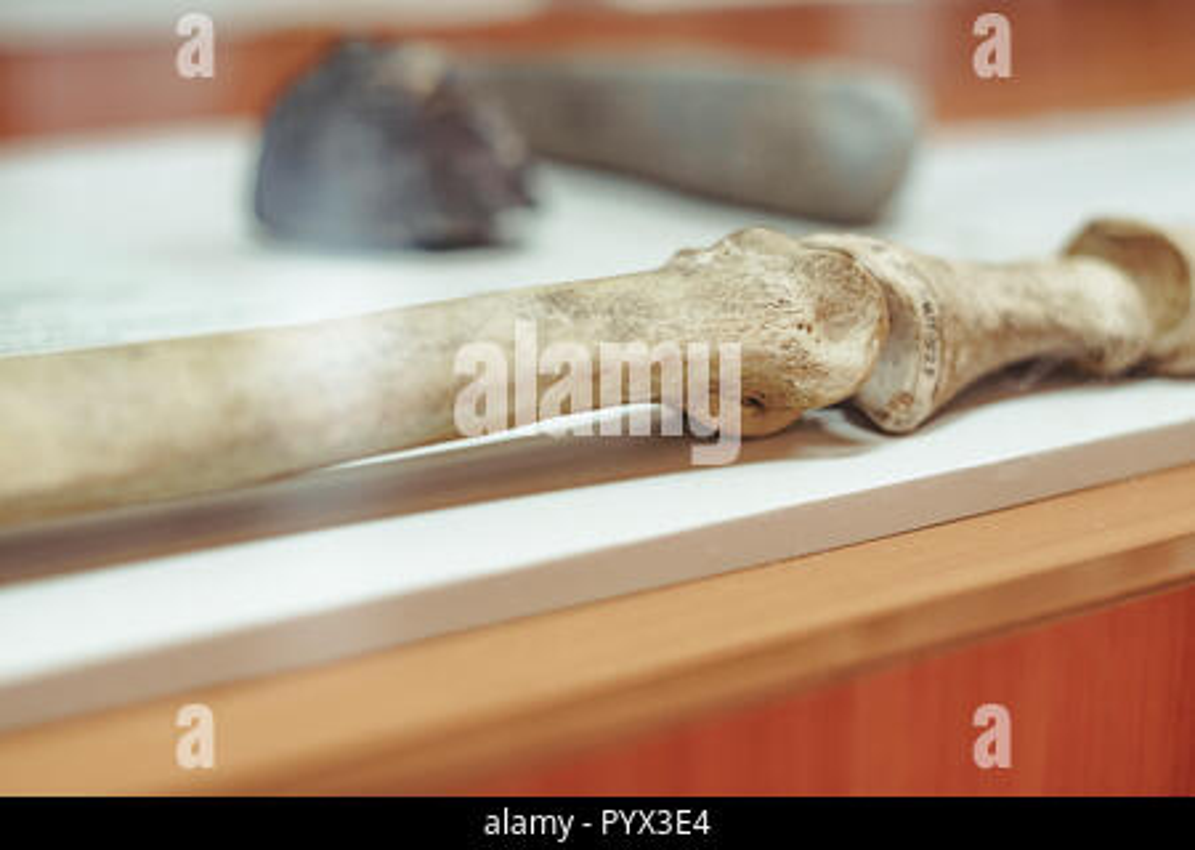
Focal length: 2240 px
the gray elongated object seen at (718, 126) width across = 5.8 cm
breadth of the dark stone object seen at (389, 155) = 10.0 cm
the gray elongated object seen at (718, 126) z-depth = 93.7 cm
